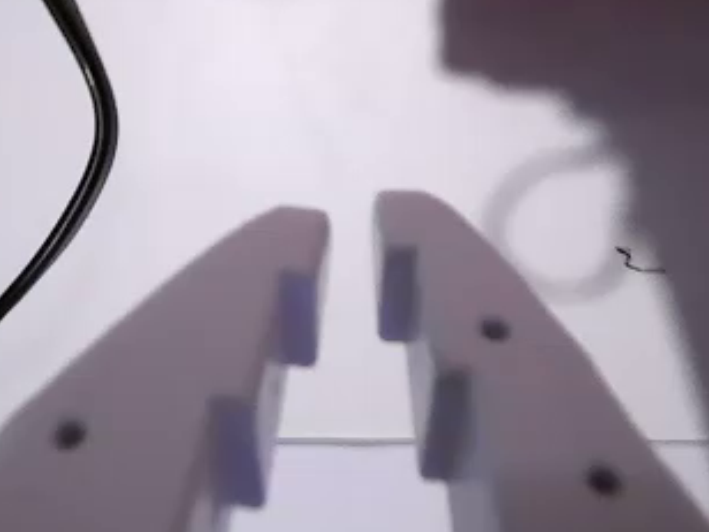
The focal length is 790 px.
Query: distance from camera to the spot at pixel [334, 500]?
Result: 24.1 cm
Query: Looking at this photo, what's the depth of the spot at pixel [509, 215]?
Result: 19.6 cm
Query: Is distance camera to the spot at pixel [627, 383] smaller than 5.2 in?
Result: Nope
